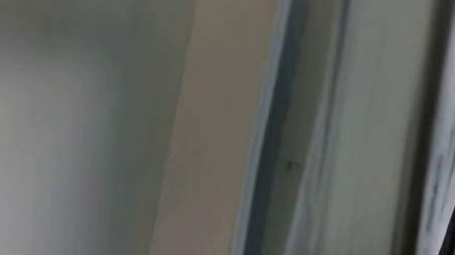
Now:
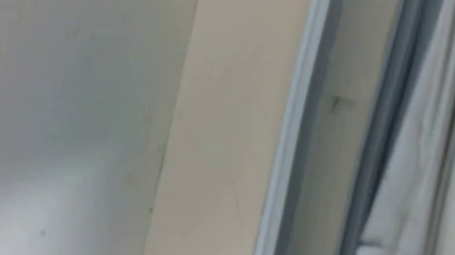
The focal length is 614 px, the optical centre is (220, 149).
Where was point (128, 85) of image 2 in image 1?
[121, 157]
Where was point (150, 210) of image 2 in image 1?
[145, 253]
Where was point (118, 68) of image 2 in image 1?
[112, 146]
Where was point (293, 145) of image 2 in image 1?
[254, 200]
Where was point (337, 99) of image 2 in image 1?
[290, 163]
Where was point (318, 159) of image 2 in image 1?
[276, 211]
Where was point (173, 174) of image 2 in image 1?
[163, 224]
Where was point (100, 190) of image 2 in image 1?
[100, 239]
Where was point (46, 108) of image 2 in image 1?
[54, 182]
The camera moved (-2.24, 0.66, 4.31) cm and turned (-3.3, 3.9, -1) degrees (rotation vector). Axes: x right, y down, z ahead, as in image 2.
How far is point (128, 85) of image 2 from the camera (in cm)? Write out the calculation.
Same point in image 1: (121, 157)
Lens distortion: small
Corrected for the turn = (121, 157) rotated by (3.3, -3.9, 1) degrees = (78, 119)
Shift in x = 78 - 128 = -50 px
Pixels from centre = 78 - 220 = -142 px
Depth = (focal length * move right - pixels from centre * move ahead) / shift = (614 * (-2.24) - (-142) * 4.31) / (-50) = (-1375.36 - (-612.02)) / (-50) = -763.34 / (-50) = 15.3 cm
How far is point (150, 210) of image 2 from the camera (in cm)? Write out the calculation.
Same point in image 1: (145, 253)
Lens distortion: small
Corrected for the turn = (145, 253) rotated by (3.3, -3.9, 1) degrees = (101, 216)
Shift in x = 101 - 150 = -49 px
Pixels from centre = 101 - 220 = -119 px
Depth = (focal length * move right - pixels from centre * move ahead) / shift = (614 * (-2.24) - (-119) * 4.31) / (-49) = (-1375.36 - (-512.89)) / (-49) = -862.47 / (-49) = 17.6 cm
